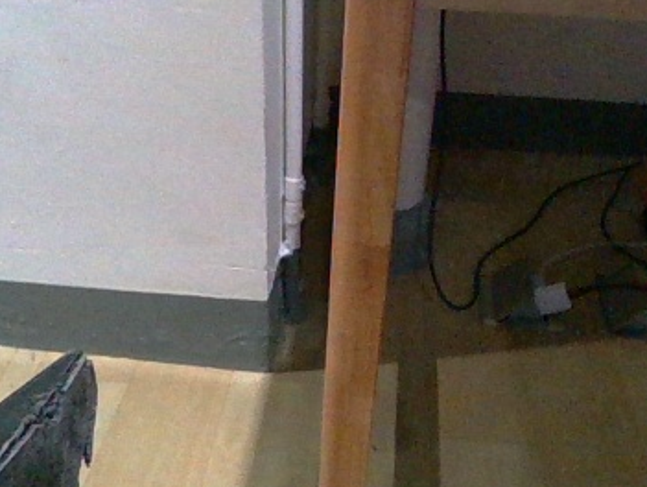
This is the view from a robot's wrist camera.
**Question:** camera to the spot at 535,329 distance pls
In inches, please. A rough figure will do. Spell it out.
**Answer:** Forty-two inches

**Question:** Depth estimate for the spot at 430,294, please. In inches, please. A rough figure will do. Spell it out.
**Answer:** Forty-four inches

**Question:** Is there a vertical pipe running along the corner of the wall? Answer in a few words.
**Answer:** Yes, there is one.

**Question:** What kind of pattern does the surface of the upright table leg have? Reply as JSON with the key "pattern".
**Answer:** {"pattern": "wood grain"}

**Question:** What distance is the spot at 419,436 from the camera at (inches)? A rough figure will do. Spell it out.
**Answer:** Thirty-five inches

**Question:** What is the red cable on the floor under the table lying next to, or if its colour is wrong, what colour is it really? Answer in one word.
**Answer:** Black

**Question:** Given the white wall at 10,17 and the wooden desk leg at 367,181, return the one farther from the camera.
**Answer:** The white wall

